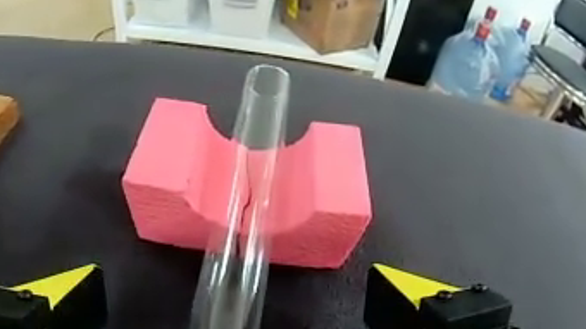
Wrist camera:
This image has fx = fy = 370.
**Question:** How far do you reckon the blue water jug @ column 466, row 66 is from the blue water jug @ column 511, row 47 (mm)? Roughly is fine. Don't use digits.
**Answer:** five hundred forty-six millimetres

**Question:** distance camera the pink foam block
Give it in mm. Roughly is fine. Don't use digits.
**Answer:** one hundred thirteen millimetres

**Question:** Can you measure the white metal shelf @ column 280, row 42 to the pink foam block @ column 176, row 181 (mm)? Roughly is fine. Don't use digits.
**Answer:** one thousand four hundred twelve millimetres

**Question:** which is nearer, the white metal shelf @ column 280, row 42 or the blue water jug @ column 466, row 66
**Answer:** the blue water jug

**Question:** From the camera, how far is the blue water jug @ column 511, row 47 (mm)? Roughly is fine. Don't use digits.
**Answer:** one thousand four hundred twenty-one millimetres

